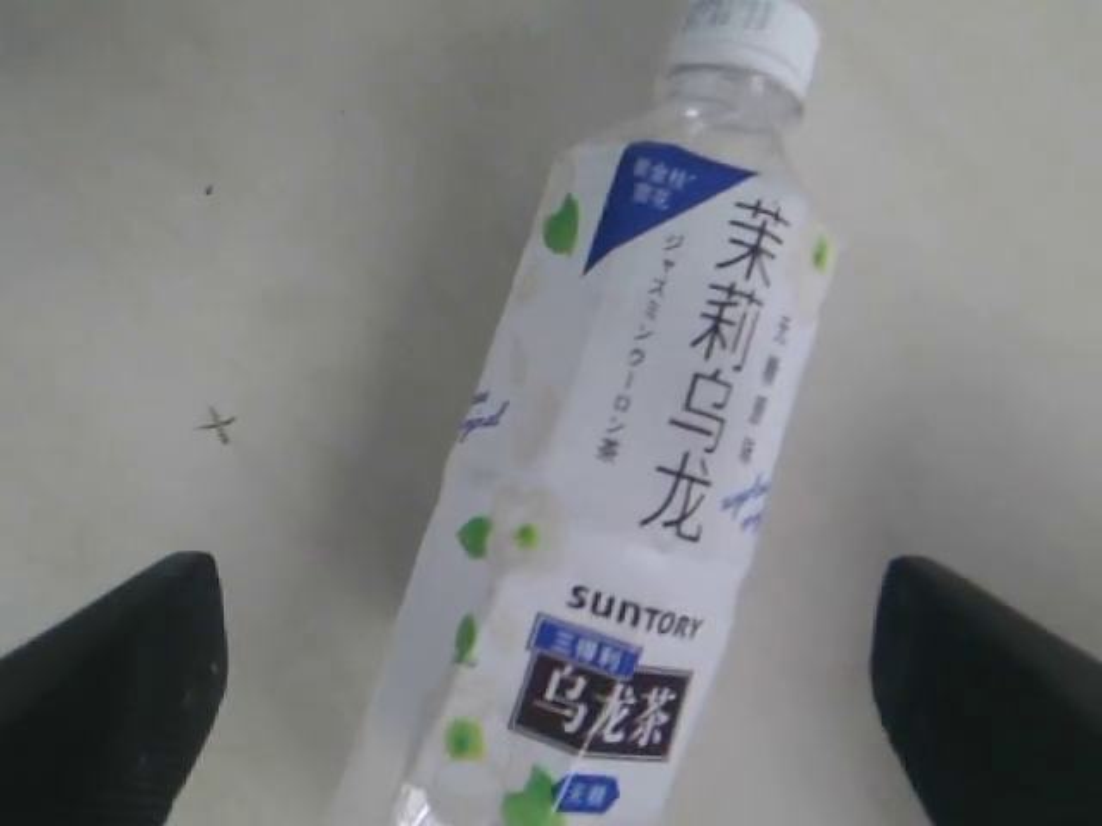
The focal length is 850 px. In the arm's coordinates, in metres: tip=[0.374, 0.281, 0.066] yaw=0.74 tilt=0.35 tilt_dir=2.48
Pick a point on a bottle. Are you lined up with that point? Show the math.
Bottle: at (569, 611)
Spot straight below the gripper: (565, 568)
Gap right in the image: about 0.000 m
Gap up in the image: about -0.007 m
Image right, in the arm's axes = (cos(yaw), sin(yaw)) = (cos(0.74), sin(0.74)) = (0.738, 0.674)
Image up, in the arm's axes = (-sin(yaw), cos(yaw)) = (-0.674, 0.738)
Move = gap right * image right + gap up * image up = 0.000 * (0.738, 0.674) + (-0.007) * (-0.674, 0.738) = (0.005, -0.005) m
Goal = tip + move = (0.374, 0.281) + (0.005, -0.005) = (0.379, 0.276) m
Distance to move = sqrt(0.005^2 + (-0.005)^2) = 0.007 m
Lined up (within 0.02 m)? 0.007 < 0.02, so yes
